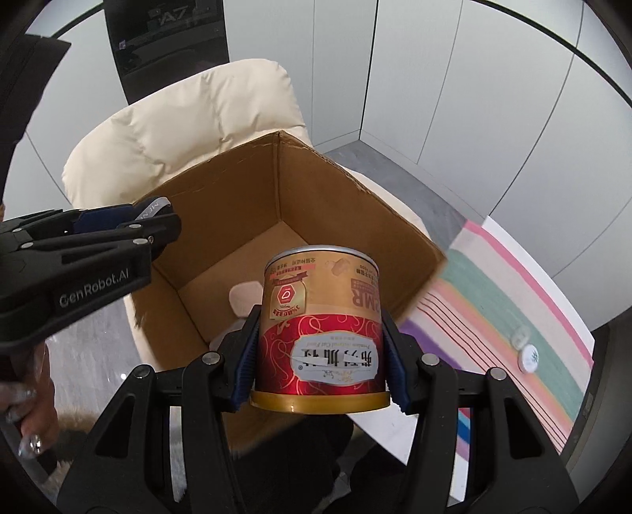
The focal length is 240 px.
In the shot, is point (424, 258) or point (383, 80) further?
point (383, 80)

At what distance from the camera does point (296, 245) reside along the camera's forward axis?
474mm

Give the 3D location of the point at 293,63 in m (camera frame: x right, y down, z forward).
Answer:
(-0.100, -0.760, 0.778)

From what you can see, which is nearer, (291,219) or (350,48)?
(291,219)

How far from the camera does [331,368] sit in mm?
73

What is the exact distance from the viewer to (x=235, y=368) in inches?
2.84

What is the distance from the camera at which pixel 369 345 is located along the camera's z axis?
82 millimetres

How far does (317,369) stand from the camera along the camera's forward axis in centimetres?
7.3

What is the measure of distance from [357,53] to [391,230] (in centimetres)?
113.9

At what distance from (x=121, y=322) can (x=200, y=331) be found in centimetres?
76.1

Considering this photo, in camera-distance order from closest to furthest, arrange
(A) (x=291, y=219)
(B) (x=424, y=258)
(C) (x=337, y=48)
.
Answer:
1. (B) (x=424, y=258)
2. (A) (x=291, y=219)
3. (C) (x=337, y=48)

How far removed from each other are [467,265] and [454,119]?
0.81 metres

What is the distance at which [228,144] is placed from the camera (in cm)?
45.9

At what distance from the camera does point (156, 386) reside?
0.199 feet

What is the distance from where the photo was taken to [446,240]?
1.02m

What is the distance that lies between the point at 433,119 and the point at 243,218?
102.2 centimetres

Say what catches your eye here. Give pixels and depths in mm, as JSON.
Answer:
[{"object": "gold-and-red can", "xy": [321, 328], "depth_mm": 79}]

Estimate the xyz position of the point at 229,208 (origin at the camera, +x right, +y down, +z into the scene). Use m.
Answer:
(-0.145, -0.069, 0.381)
